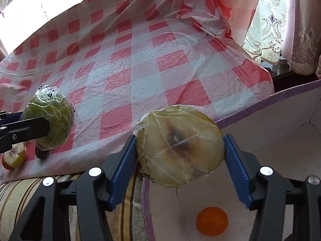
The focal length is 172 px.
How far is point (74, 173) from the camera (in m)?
0.20
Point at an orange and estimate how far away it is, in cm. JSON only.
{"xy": [212, 221], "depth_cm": 17.5}
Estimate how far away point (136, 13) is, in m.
0.56
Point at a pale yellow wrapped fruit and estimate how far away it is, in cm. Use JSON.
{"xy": [181, 145], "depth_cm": 11.2}
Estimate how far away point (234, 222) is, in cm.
19.3
